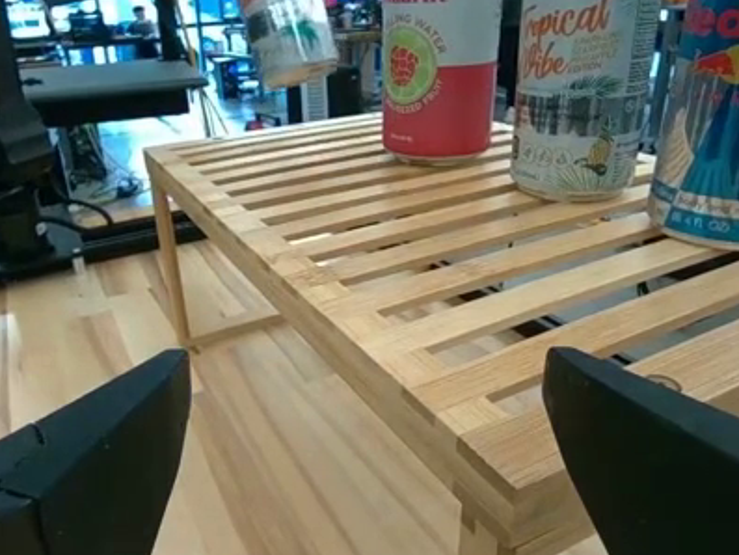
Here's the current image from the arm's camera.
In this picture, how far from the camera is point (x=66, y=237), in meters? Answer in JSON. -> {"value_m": 0.674}
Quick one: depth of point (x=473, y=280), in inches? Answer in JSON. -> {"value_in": 8.5}
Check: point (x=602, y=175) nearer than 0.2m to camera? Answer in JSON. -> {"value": false}
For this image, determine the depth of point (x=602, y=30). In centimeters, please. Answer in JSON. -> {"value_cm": 25.3}
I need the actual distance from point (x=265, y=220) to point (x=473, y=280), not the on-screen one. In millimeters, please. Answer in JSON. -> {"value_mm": 114}
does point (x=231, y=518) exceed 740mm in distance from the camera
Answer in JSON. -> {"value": false}
